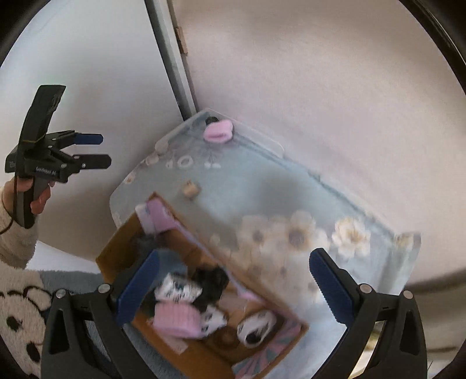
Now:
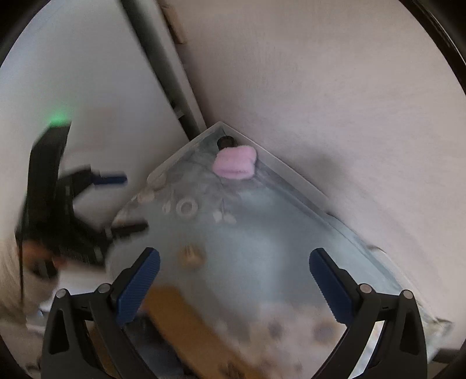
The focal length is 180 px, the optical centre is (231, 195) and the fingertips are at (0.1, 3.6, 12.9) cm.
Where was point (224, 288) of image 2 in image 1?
[215, 209]
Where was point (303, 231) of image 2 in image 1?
[268, 169]
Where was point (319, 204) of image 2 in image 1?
[277, 151]
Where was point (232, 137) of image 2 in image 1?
[215, 117]
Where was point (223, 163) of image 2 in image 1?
[210, 131]
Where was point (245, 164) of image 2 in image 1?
[226, 130]
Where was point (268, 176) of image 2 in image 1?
[241, 138]
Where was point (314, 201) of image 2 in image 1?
[274, 150]
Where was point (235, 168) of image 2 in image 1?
[218, 132]
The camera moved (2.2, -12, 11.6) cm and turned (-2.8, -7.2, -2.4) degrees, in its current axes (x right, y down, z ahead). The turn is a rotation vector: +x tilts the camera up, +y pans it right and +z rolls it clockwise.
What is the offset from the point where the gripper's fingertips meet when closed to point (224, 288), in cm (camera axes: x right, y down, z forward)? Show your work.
In image 1: (215, 209)
Lens distortion: too large to triangulate
Estimated depth: about 22.6 cm
Right of the camera: about -1.0 cm
Down from the camera: about 12.9 cm
Offset = (right, down, depth) - fingertips = (-1.0, 12.9, 22.6) - (0.1, 3.6, 12.9) = (-1.1, 9.3, 9.7) cm
Between the fingers? no
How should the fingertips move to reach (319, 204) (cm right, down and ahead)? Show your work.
In image 1: (277, 151)
Lens distortion: small
Without the rotation = (277, 151) rotated by (2.8, 7.2, 2.4) degrees = (305, 142)
Shift in y = 142 - 204 = -62 px
Pixels from centre = 142 - 195 = -53 px
Depth = (focal length * move down - pixels from centre * move ahead) / shift = (180 * (-12) - (-53) * 11.6) / (-62) = (-2160 - (-614.8)) / (-62) = -1545.2 / (-62) = 24.9 cm
Right of the camera: about 13.3 cm
Down from the camera: about 1.4 cm
Offset = (right, down, depth) - fingertips = (13.3, 1.4, 24.9) - (0.1, 3.6, 12.9) = (13.2, -2.2, 12.0) cm
Between the fingers? no
